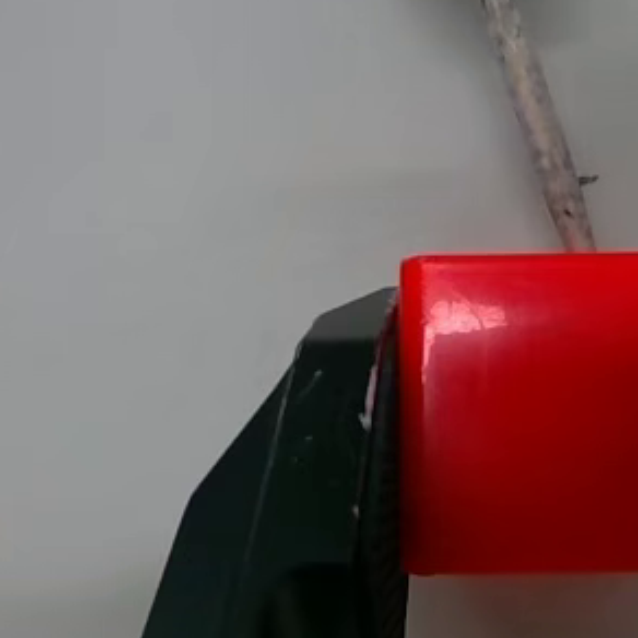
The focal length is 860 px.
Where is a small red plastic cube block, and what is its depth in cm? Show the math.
Position in the image: (551, 368)
Opposite edges: (554, 256), (559, 571)
Apparent span = sqrt((559 - 554)**2 + (571 - 256)**2) = 315 px
Real span ~ 2.9 cm
Distance from the camera = focal length * real span / apparent span = 860 * 2.9 / 315 = 7.9 cm
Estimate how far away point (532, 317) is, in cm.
8.2
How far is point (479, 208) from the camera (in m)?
0.114
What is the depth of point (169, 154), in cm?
12.2
